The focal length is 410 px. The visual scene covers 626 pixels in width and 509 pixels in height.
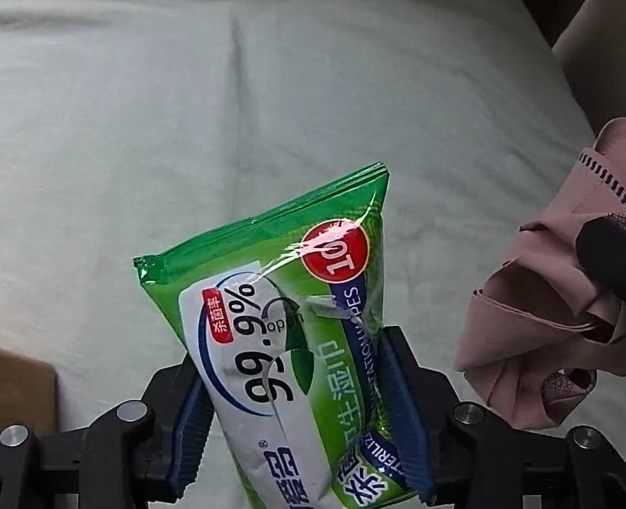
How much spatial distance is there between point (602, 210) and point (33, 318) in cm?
28.6

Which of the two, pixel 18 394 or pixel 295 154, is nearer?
pixel 18 394

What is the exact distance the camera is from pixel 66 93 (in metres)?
0.263

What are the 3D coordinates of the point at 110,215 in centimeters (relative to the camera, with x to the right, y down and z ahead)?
(-12.8, -2.4, 23.7)

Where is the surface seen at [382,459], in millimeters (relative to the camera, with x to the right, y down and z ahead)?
(17, 51, 92)

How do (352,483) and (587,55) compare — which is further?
(587,55)

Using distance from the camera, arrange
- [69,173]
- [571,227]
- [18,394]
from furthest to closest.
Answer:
[69,173] > [18,394] > [571,227]

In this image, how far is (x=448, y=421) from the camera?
0.242 ft

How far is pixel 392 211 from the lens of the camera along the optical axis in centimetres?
27.9

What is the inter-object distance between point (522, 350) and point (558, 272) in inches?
1.20

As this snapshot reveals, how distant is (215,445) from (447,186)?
23.9 centimetres

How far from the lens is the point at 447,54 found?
0.356 m

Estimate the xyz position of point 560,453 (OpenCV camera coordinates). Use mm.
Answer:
(50, 41, 66)

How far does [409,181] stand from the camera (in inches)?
11.51

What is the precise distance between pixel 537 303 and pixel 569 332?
1.8 centimetres

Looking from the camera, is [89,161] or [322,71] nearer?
[89,161]

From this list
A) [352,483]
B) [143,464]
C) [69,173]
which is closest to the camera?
[143,464]

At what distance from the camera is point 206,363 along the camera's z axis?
0.286 feet

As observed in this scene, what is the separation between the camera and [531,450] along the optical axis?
6.8 centimetres

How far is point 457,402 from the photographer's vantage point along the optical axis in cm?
8.0

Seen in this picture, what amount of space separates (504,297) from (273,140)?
0.649ft

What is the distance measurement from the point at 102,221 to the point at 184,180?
2.35 inches

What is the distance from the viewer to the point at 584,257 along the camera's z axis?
0.111 metres
